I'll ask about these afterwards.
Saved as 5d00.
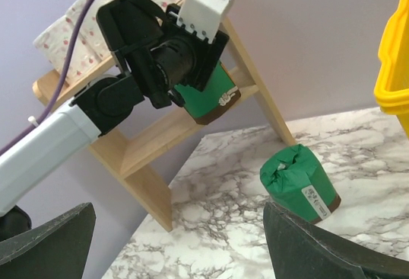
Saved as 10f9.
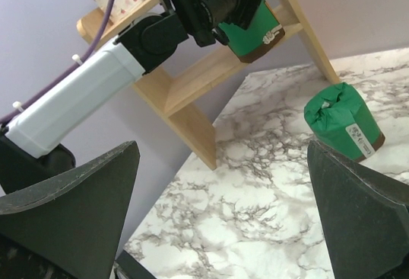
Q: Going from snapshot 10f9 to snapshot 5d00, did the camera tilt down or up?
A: Up.
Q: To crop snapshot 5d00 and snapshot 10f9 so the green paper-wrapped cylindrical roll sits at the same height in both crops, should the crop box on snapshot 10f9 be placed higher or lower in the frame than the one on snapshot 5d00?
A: Higher.
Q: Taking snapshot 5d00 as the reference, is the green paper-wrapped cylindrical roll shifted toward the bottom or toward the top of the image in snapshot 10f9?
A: Toward the top.
